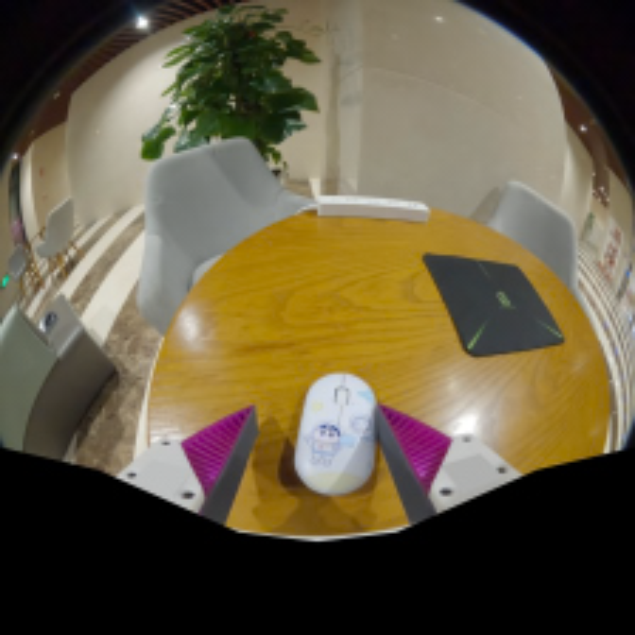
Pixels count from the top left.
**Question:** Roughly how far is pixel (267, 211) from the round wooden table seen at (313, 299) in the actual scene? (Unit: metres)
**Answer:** Roughly 0.789 m.

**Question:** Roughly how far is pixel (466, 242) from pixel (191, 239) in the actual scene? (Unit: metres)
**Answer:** Roughly 0.896 m.

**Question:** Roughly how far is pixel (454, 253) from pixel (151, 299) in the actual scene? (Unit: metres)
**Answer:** Roughly 0.664 m.

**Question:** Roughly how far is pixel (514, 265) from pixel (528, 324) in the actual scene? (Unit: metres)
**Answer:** Roughly 0.181 m.

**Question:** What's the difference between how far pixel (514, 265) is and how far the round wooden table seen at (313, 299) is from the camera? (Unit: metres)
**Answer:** Roughly 0.080 m.

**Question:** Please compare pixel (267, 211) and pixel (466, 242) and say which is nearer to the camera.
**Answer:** Pixel (466, 242).

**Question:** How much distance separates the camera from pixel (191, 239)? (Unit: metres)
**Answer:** Roughly 0.830 m.

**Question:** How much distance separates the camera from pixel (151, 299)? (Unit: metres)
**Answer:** Roughly 0.505 m.

